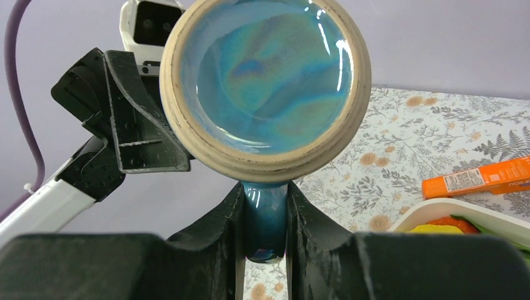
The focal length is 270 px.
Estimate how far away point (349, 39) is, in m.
0.10
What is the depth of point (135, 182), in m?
0.74
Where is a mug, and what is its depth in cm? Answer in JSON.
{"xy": [265, 72], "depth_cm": 10.5}
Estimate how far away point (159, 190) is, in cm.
76.7
